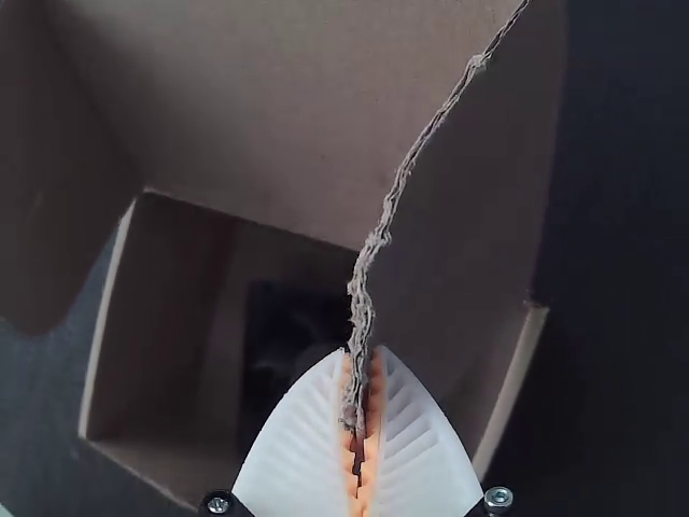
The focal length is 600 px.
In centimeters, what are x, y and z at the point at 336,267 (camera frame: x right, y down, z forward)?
(-0.8, -0.2, 29.8)

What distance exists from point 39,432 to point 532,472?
1.146ft

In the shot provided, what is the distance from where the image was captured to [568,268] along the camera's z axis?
0.861ft

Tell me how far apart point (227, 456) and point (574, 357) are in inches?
7.08

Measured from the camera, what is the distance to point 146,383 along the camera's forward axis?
279 mm

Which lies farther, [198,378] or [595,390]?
[198,378]

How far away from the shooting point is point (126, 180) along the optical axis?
227mm

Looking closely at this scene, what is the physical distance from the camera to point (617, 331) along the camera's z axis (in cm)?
25.3

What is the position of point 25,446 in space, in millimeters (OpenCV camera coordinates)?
(-263, 141, 387)

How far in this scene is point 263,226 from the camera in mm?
312

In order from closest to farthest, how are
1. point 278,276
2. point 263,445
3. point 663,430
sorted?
point 263,445
point 663,430
point 278,276

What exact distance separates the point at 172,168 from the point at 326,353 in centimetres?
10.7

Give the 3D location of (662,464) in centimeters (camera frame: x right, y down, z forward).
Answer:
(15.3, 9.6, 24.0)

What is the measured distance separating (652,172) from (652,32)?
0.079m

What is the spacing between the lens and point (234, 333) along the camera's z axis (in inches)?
12.48

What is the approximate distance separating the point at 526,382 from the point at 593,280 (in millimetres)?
58

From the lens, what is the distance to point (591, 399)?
255 millimetres

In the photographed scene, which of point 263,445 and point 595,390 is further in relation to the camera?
point 595,390

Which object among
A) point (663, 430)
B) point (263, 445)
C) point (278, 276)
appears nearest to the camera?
point (263, 445)

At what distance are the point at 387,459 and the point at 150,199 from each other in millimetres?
177

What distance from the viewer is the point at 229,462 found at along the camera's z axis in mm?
283

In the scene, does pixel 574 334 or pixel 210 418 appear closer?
pixel 574 334

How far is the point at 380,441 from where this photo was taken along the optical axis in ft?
0.374
